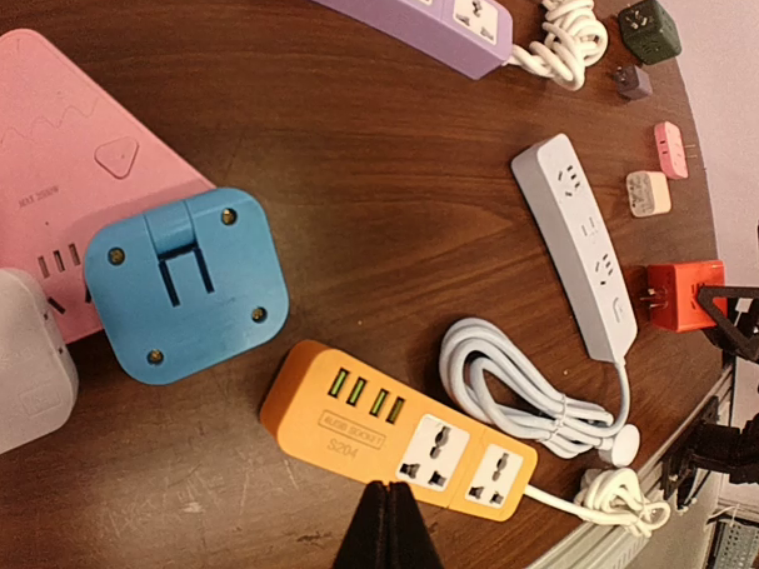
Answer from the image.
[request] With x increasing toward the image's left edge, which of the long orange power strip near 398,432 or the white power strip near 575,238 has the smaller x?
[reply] the white power strip
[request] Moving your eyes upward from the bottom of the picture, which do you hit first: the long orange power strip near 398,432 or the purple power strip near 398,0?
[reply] the long orange power strip
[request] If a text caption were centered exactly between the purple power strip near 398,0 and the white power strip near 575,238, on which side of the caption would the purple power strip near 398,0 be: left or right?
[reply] left
